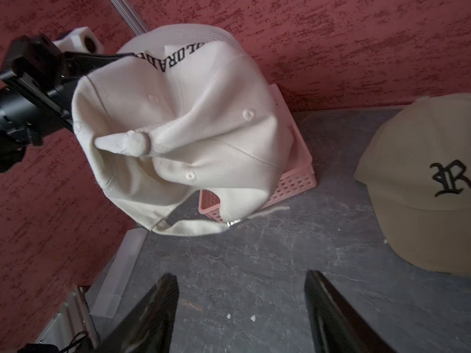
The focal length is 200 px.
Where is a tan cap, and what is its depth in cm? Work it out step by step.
Pixel: (442, 166)
Edges: (443, 96), (443, 271)
Size in the image = 271 - 96 = 175 px
True size ≈ 21.5 cm
Depth = focal length * true size / size in the image = 200 * 21.5 / 175 = 24.6 cm
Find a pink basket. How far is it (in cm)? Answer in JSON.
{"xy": [297, 181], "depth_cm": 40.1}
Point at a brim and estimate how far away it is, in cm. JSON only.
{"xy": [470, 242], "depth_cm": 24.2}
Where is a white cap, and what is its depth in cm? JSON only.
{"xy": [179, 129], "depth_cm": 15.3}
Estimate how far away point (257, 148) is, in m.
0.171
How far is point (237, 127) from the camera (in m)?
0.169
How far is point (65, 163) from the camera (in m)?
0.595
